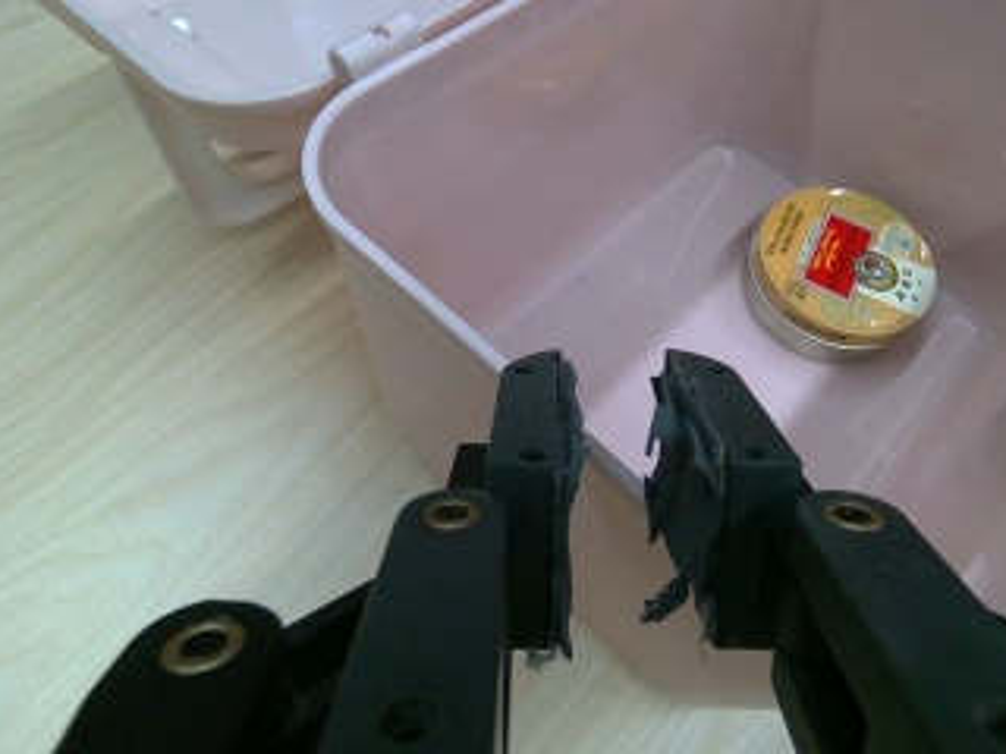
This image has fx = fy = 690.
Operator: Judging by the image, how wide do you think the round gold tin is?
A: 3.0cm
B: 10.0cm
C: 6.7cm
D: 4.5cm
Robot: C
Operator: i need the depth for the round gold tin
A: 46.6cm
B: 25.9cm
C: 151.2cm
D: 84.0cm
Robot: B
